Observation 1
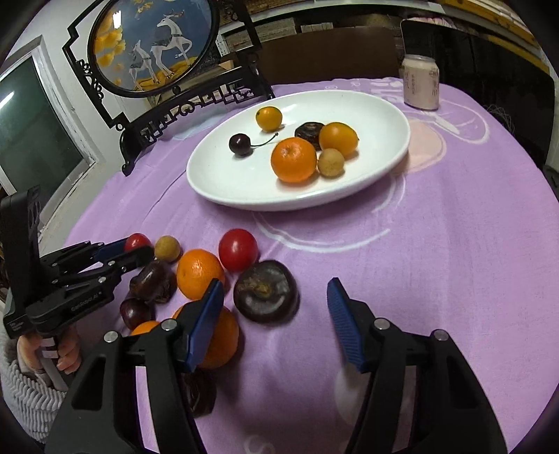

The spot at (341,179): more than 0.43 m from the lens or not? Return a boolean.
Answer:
false
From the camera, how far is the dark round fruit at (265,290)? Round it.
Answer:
0.12 m
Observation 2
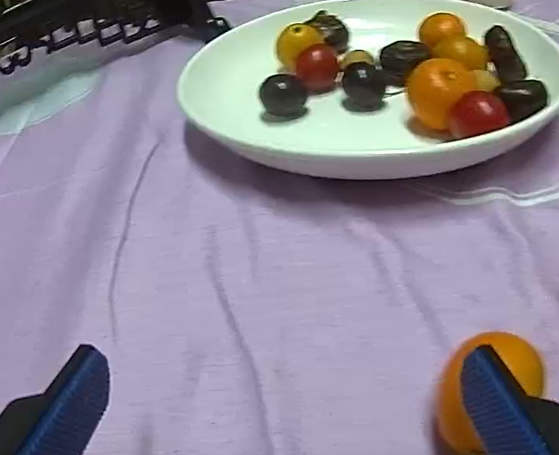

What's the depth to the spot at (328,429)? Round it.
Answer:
0.15 m
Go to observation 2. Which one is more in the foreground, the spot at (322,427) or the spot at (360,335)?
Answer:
the spot at (322,427)
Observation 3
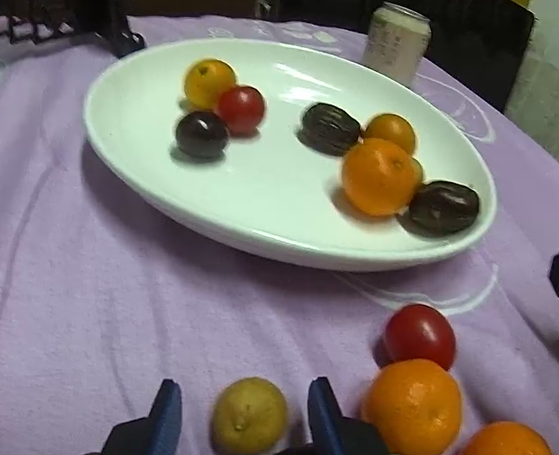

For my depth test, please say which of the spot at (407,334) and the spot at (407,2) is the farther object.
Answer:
the spot at (407,2)
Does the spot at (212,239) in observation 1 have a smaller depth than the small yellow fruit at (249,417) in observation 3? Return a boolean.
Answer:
false
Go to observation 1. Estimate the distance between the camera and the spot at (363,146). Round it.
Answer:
0.21 m
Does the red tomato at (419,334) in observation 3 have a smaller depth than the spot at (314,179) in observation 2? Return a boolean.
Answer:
true
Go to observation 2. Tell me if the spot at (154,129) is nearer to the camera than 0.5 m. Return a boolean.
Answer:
true
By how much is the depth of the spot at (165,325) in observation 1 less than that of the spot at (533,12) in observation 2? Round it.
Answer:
0.35 m
